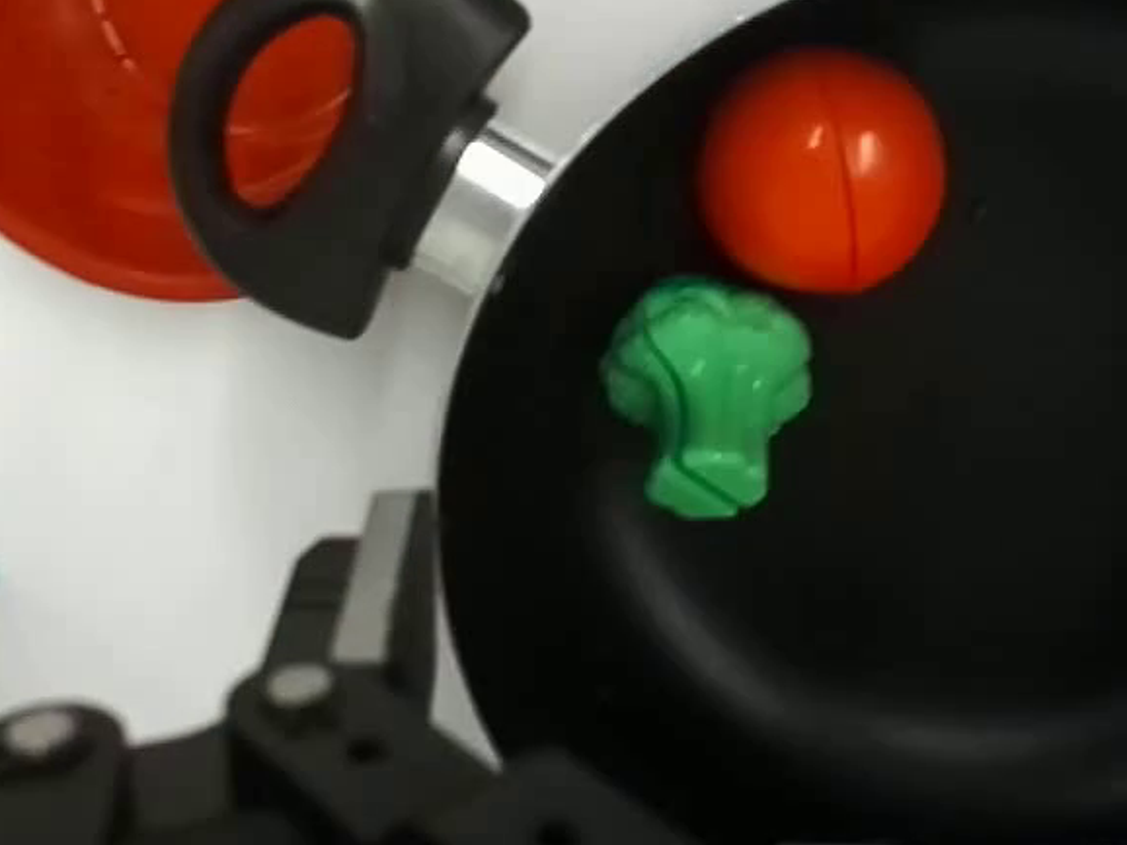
### How much distance separates the camera from the black handle at column 310, row 250? Give it in centimetres. Just the number.
29.3

### Planning a pinch grasp on the red ball at column 823, row 168: how wide is it? Give it in centimetres. Just the number.
5.3

### How far off is the red ball at column 823, row 168 from whoever took this picture? Give it in centimetres. Just the number.
30.6

